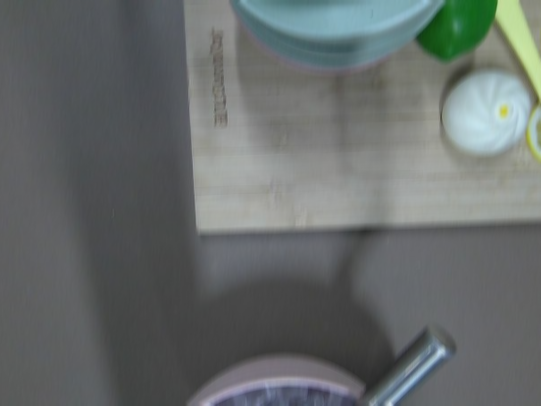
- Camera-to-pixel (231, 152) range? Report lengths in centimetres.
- Approximately 32.3 cm.
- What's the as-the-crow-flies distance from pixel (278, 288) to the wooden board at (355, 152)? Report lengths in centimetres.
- Approximately 13.1 cm.
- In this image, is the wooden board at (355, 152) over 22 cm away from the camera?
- Yes.
